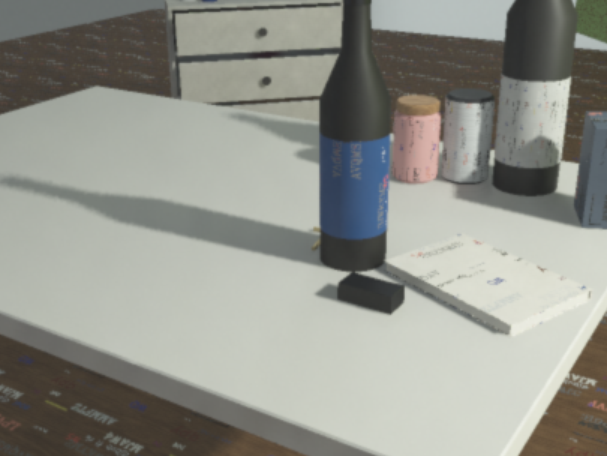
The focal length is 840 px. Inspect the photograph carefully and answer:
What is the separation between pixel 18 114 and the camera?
154.2cm

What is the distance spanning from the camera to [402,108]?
45.27 inches

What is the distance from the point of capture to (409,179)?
1.177 m

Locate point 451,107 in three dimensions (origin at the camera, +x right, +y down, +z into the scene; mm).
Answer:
(201, -164, 1146)

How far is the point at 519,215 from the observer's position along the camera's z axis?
107.6cm

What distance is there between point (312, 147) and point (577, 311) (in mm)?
598

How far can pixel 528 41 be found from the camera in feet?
3.484

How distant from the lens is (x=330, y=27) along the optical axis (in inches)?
101.82

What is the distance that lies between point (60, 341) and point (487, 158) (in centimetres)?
64.4

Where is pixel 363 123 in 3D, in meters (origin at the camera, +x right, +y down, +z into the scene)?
(0.061, -0.107, 0.864)

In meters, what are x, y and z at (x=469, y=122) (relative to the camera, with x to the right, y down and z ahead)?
(0.224, -0.142, 1.140)

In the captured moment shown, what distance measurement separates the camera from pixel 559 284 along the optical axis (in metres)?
0.872

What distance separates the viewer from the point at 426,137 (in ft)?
3.782

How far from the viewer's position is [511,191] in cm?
114.2

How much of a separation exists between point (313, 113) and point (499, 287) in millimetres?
1817
